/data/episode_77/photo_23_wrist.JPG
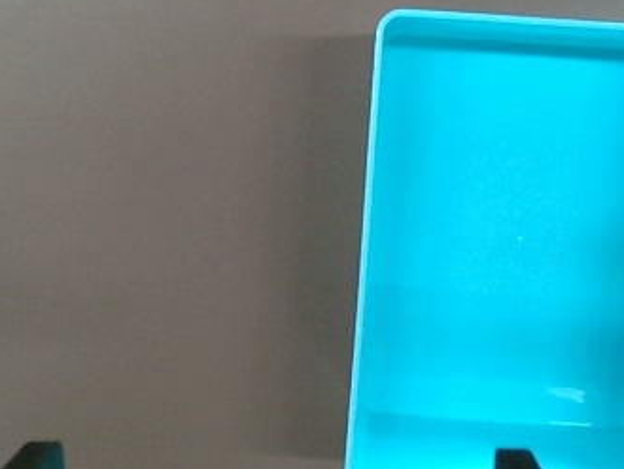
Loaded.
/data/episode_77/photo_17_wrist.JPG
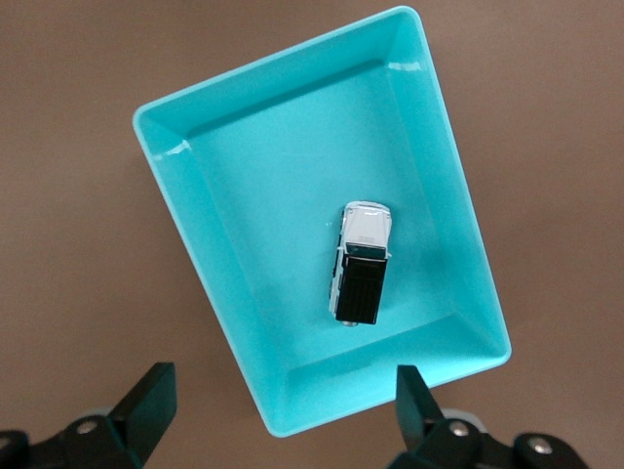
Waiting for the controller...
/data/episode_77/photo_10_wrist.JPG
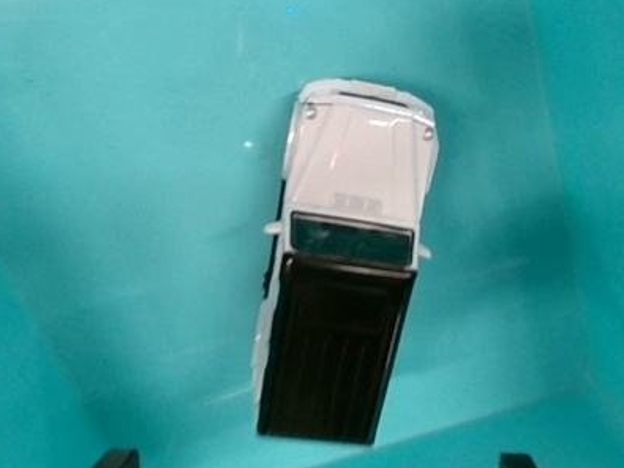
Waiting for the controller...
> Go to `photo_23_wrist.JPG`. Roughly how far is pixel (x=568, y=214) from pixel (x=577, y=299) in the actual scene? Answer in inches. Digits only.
2.7
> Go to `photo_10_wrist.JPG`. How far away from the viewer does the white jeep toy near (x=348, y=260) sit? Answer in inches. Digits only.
7.6
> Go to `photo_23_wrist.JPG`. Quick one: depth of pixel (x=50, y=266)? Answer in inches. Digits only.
22.8
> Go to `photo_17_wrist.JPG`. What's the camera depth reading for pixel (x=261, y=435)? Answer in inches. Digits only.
18.5
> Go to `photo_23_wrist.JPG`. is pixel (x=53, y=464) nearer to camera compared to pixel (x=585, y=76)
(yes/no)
Yes.
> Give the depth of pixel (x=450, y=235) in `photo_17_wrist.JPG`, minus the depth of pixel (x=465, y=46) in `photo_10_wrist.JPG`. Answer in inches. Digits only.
6.6
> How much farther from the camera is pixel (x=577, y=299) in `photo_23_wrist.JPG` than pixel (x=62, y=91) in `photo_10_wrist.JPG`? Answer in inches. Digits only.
13.4
